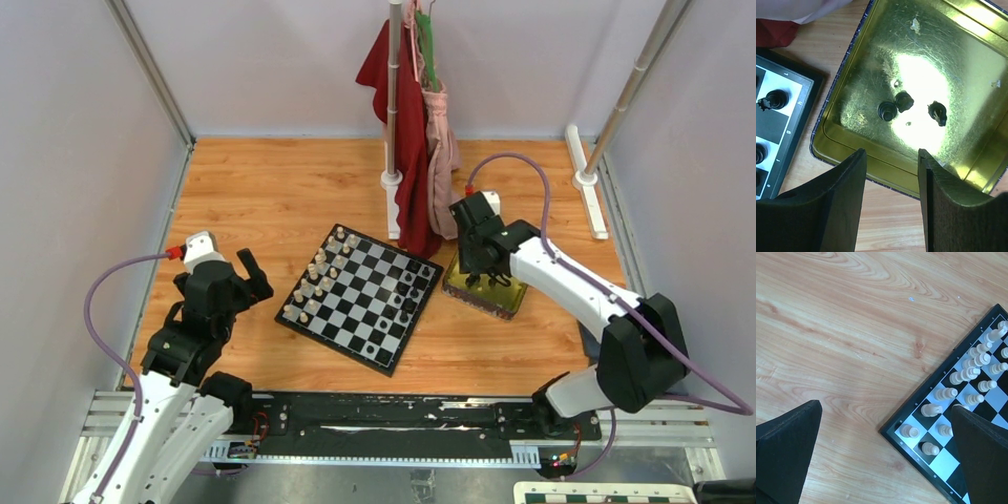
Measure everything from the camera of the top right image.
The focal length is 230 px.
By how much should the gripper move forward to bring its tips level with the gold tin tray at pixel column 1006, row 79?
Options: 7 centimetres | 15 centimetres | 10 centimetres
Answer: 10 centimetres
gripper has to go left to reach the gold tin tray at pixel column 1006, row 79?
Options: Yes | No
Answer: No
